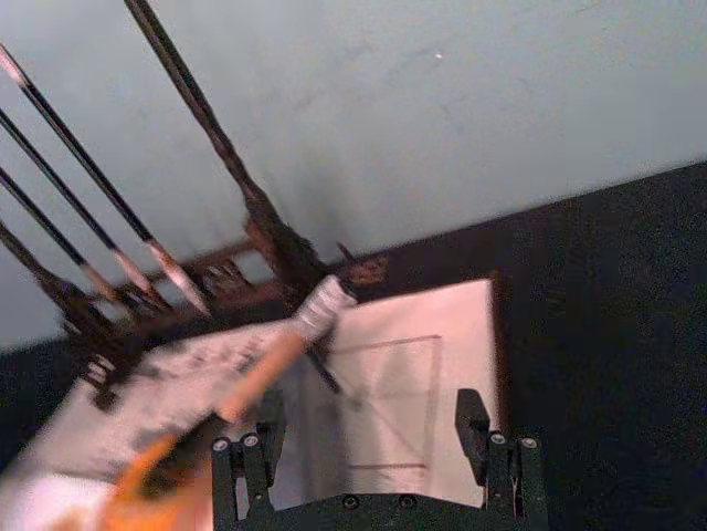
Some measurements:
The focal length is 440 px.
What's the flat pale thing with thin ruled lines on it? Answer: a sheet of paper
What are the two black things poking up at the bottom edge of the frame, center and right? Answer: gripper jaws
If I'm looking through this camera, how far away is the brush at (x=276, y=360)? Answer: ~21.1 cm
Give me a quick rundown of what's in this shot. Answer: A tilted, blurry view over black gripper jaws shows pale paper sheets on a dark surface, a dark wooden rack with slim sticks that look like brushes, a blurry orange and black object, and a plain pale wall.
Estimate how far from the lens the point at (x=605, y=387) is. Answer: ~23.0 cm
